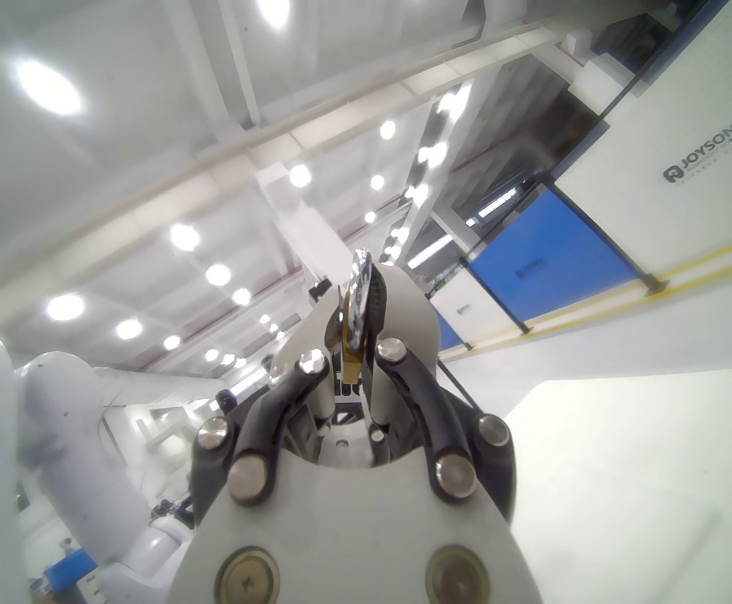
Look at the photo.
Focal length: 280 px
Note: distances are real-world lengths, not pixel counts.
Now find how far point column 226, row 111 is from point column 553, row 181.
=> 2.90m
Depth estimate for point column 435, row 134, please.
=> 4.32m
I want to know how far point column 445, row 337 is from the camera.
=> 4.72m
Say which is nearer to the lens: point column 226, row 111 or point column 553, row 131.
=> Point column 226, row 111
